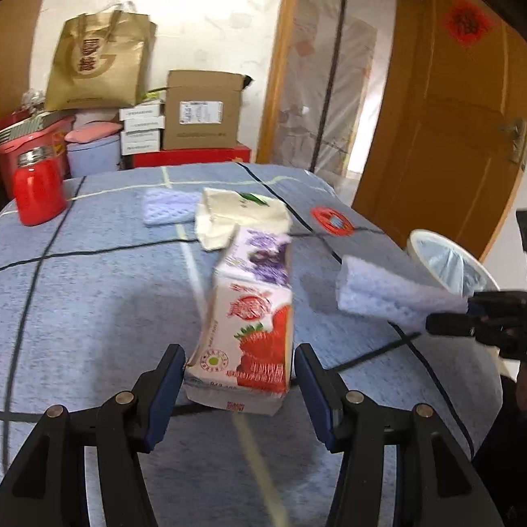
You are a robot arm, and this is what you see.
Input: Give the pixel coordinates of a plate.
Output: Can't see any plate
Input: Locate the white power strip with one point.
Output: No white power strip in this image
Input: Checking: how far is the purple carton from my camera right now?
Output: About 18.7 centimetres
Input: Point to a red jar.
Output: 40,190
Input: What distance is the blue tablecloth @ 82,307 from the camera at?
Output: About 16.7 centimetres
